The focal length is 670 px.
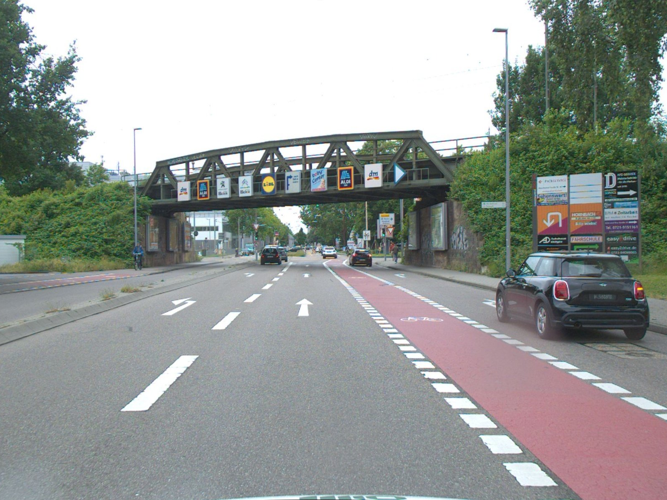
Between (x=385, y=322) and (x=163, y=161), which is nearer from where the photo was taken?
(x=385, y=322)

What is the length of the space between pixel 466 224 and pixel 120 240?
1083 inches

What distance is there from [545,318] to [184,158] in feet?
153

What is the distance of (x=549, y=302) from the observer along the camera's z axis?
1105 centimetres

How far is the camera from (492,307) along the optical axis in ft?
55.1

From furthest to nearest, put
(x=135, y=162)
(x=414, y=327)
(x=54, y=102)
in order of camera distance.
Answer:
(x=135, y=162), (x=54, y=102), (x=414, y=327)

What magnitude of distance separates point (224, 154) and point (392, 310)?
3834 centimetres

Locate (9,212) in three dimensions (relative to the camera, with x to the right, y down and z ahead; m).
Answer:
(-29.99, -3.34, 61.62)

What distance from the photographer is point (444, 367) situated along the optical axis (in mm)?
8571

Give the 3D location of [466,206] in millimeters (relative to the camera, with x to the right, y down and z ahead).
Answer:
(7304, -2287, 37075)

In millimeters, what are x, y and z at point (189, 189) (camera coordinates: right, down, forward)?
(-11567, -4638, 53788)

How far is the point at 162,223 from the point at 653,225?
43.1m

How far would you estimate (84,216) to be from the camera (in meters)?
54.9

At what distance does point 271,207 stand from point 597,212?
38683mm

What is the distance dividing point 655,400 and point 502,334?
489 cm

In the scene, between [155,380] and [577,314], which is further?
[577,314]

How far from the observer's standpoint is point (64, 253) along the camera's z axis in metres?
49.3

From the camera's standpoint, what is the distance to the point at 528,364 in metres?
8.87

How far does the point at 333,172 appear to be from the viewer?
4740 centimetres

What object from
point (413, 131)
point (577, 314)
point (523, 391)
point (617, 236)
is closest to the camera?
point (523, 391)

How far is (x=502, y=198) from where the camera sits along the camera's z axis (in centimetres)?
3565

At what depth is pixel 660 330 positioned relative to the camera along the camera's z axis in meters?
10.6

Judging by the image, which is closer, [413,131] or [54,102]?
[54,102]
